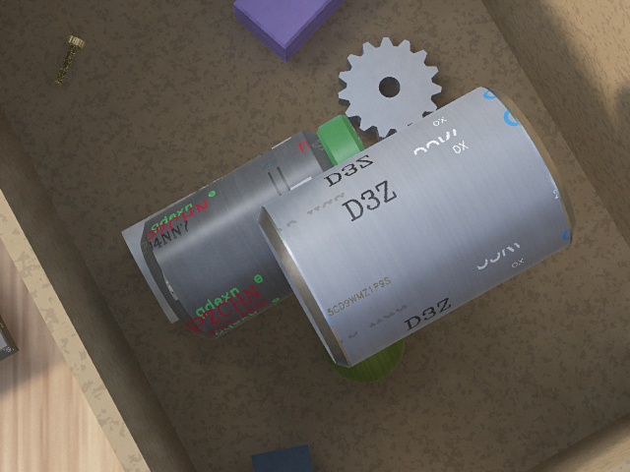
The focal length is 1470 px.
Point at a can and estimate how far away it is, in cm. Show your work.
Position in the image: (419, 224)
Opposite edges: (294, 293), (547, 152)
Span in pixels = sqrt((547 - 294)^2 + (293 - 152)^2) = 290 px
Actual span ≈ 11.1 cm
Depth = focal length * actual span / span in pixels = 1470 * 11.1 / 290 = 56.3 cm
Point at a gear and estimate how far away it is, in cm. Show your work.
Position in the image: (395, 73)
Opposite edges: (347, 106), (424, 64)
Span in pixels = sqrt((424 - 347)^2 + (106 - 64)^2) = 88 px
Actual span ≈ 4.5 cm
Depth = focal length * actual span / span in pixels = 1470 * 4.5 / 88 = 75.2 cm
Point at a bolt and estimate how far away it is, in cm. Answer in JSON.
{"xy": [69, 56], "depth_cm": 75.2}
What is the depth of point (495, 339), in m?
0.734
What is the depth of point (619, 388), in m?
0.730
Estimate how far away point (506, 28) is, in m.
0.746
